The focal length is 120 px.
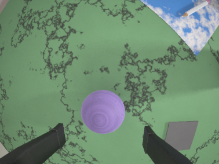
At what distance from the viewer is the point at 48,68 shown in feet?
0.71

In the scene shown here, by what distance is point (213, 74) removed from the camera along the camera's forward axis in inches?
7.25

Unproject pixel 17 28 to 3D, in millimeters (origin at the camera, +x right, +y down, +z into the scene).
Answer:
(-221, -135, 216)

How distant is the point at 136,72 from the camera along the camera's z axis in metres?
0.20

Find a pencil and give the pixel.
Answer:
[196,8]

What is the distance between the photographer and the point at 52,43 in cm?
21.1

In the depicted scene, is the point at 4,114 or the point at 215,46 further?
the point at 4,114

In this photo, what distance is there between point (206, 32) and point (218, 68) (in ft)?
0.26

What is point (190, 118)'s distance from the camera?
0.652 ft

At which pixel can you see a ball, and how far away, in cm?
(102, 112), 14.7 cm

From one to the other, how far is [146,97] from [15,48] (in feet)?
1.01

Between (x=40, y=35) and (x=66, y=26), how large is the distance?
61mm

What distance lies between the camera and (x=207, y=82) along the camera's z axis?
188 mm

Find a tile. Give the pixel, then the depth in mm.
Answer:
(181, 134), 201 mm

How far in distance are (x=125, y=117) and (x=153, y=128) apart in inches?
2.37

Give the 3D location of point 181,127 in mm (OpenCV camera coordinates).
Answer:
(143, 87, 200)

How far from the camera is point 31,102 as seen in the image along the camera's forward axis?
230mm

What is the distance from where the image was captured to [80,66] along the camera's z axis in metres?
0.21
